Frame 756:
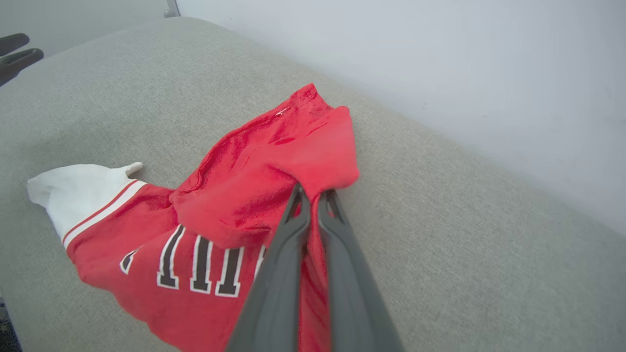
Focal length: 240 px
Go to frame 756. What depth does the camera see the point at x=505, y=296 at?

21.8 cm or so.

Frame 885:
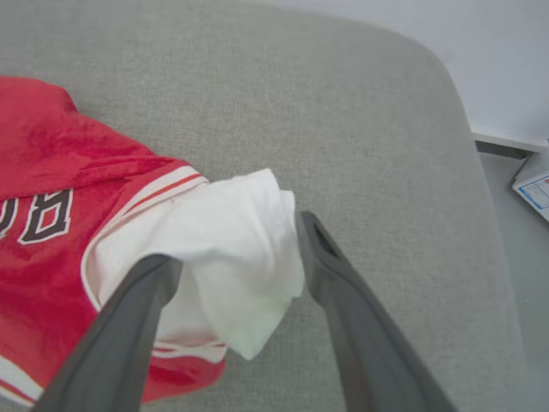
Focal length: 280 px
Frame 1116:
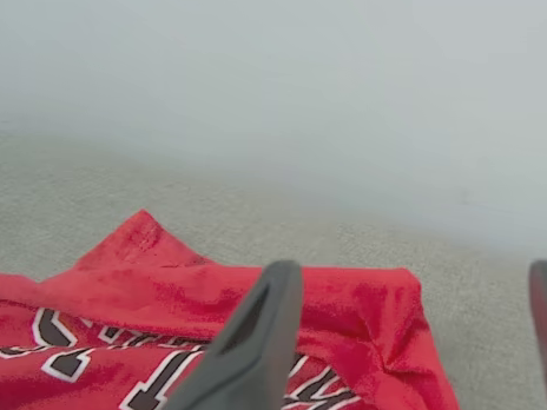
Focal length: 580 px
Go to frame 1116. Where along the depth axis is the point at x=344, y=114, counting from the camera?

52.7 cm or so.

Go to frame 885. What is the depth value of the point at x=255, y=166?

Roughly 20.2 cm.

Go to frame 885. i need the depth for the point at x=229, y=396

Estimated at 15.3 cm.

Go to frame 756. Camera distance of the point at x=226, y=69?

Looks like 41.6 cm.

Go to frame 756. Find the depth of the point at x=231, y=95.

It's 36.4 cm away.

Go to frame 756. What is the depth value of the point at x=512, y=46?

Its depth is about 35.7 cm.

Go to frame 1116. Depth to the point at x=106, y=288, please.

27.1 cm, roughly.

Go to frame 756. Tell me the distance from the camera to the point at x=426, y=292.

Looks like 21.5 cm.

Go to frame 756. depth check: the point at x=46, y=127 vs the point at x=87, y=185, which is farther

The point at x=46, y=127 is farther.

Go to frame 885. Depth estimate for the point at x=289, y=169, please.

That's 20.9 cm.

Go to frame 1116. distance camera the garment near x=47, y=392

Roughly 23.4 cm from the viewpoint.

